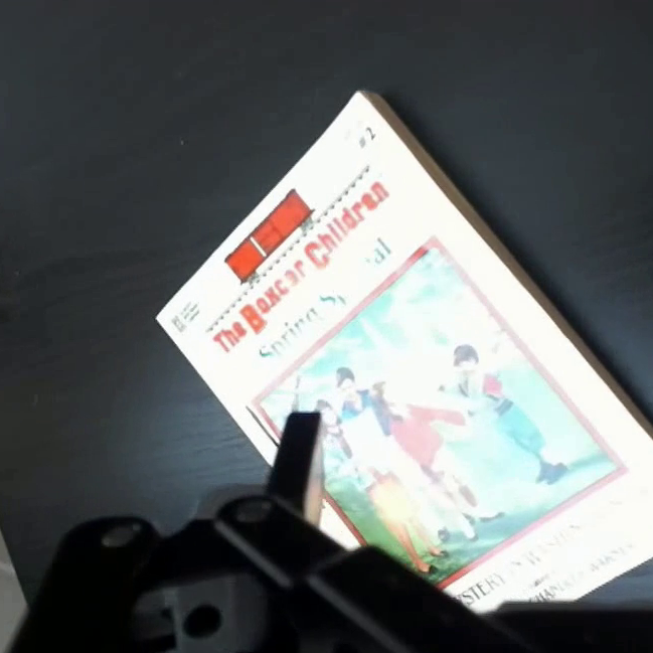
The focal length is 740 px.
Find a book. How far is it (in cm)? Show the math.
Location: (425, 371)
Edge pixels: (261, 202), (584, 595)
Span in the image = sqrt((584 - 261)^2 + (595 - 202)^2) = 509 px
True span: about 19.3 cm
Distance = focal length * true span / span in the image = 740 * 19.3 / 509 = 28.1 cm
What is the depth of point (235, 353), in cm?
30.6
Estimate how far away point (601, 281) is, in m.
0.259
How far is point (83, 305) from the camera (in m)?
0.343
